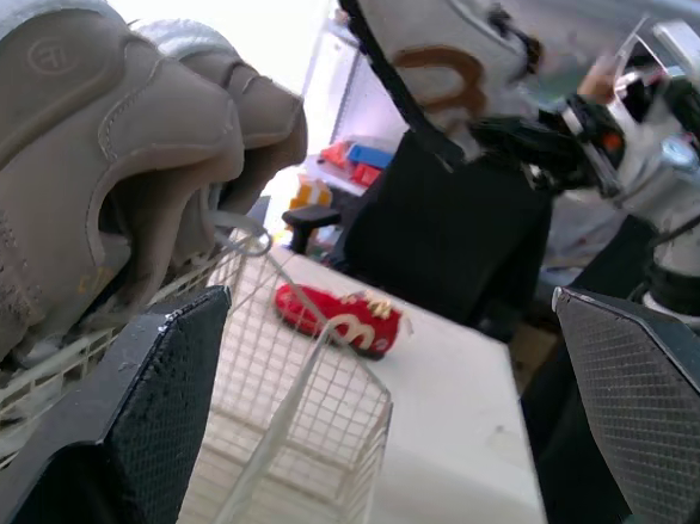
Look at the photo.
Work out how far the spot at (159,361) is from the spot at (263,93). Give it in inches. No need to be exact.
7 in.
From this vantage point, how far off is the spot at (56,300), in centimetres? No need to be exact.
14 cm.
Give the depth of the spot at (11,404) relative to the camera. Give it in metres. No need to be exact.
0.15 m.
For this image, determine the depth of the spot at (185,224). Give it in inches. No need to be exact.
9 in.
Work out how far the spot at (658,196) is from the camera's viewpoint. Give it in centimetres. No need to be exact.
30 cm.
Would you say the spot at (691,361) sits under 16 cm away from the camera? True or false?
True.
